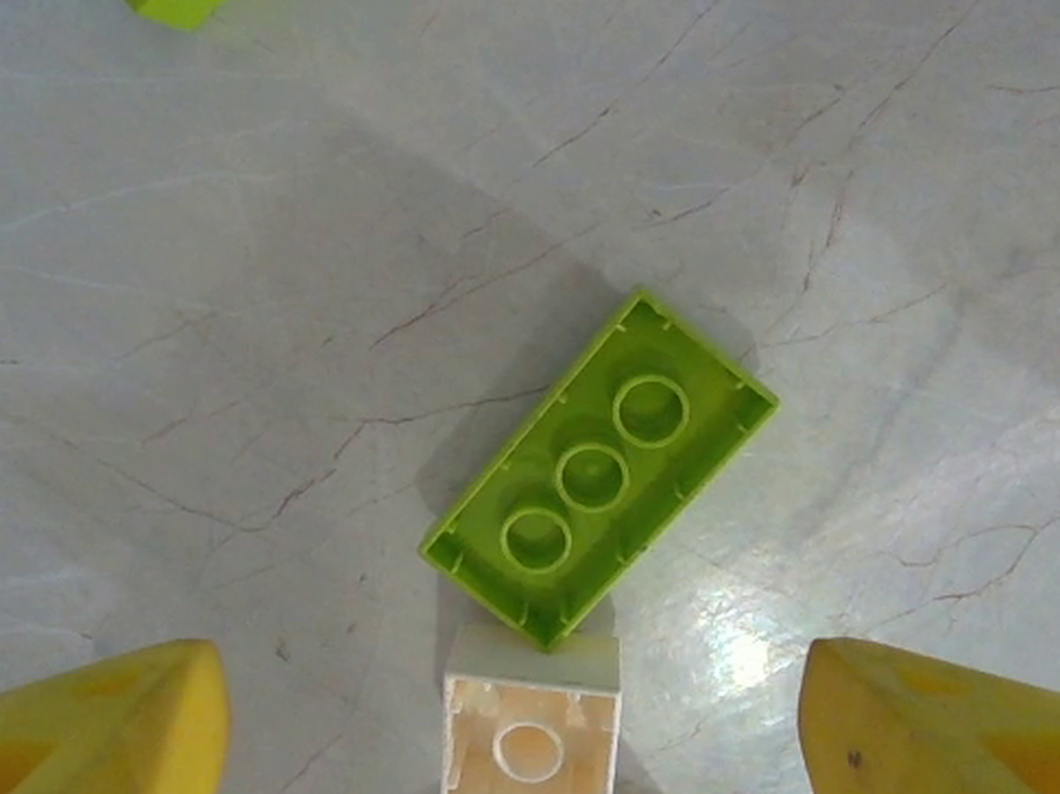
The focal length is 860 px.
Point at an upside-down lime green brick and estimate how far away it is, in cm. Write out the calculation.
Location: (598, 465)
Opposite edges: (487, 606), (709, 345)
Size in the image = sqrt((709 - 487)^2 + (606 - 345)^2) = 343 px
Real size: about 6.2 cm
Distance = focal length * real size / size in the image = 860 * 6.2 / 343 = 15.5 cm
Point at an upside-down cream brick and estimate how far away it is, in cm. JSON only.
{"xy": [533, 760], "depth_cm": 15.6}
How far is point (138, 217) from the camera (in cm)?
16.5
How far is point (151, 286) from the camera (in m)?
0.168
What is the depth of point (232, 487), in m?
0.175
